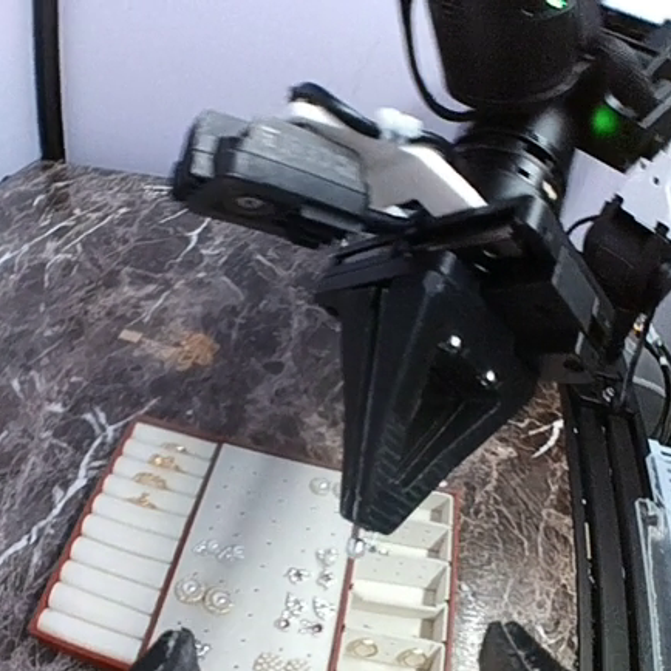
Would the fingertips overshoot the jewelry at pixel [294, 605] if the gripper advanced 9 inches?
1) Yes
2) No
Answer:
1
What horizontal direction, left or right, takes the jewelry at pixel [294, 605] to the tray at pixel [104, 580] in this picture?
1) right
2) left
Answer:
2
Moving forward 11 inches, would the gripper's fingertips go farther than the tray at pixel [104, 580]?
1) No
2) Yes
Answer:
2
